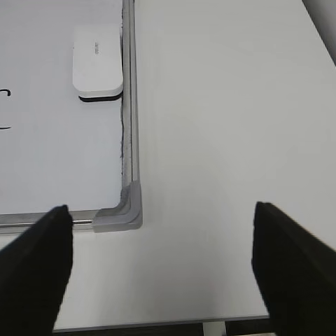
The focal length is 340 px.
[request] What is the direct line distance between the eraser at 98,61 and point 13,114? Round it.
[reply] That's roughly 0.12 m.
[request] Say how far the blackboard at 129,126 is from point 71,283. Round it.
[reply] They're about 0.18 m apart.
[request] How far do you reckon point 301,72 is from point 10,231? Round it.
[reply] Just about 0.43 m.
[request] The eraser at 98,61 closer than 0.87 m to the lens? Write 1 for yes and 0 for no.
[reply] 1
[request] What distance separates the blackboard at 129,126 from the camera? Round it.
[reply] The depth is 0.41 m.
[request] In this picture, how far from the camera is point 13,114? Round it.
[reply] I'd estimate 0.41 m.
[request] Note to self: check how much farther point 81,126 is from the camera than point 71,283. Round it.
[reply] Roughly 0.09 m.
